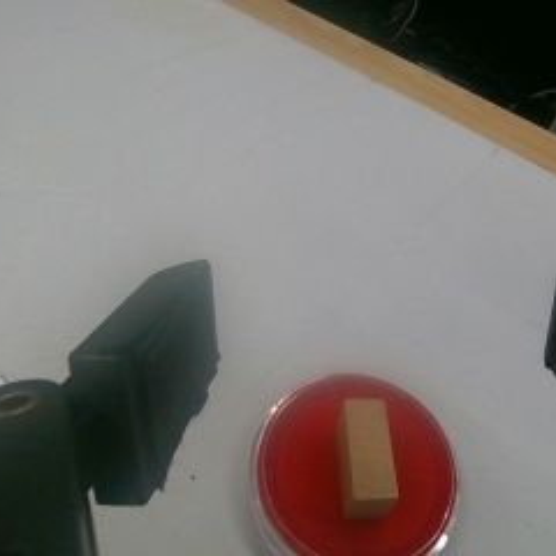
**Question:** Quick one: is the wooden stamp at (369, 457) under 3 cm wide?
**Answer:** yes

